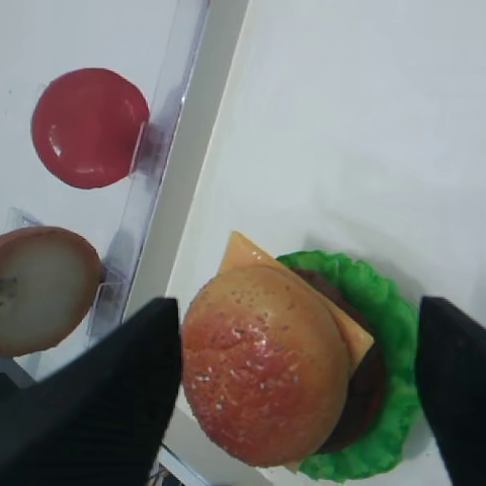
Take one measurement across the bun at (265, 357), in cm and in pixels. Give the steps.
True size: about 8.2 cm
Edges: (264, 267), (268, 466)
Size in the image = sqrt((268 - 264)^2 + (466 - 267)^2) = 199 px
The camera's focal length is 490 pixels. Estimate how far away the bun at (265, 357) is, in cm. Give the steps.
Distance = focal length * true size / size in the image = 490 * 8.2 / 199 = 20.2 cm
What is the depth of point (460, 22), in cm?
25.5
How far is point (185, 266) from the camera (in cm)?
35.0
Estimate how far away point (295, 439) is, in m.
0.20
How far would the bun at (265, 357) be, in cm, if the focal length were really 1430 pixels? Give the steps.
Distance = focal length * true size / size in the image = 1430 * 8.2 / 199 = 58.9 cm
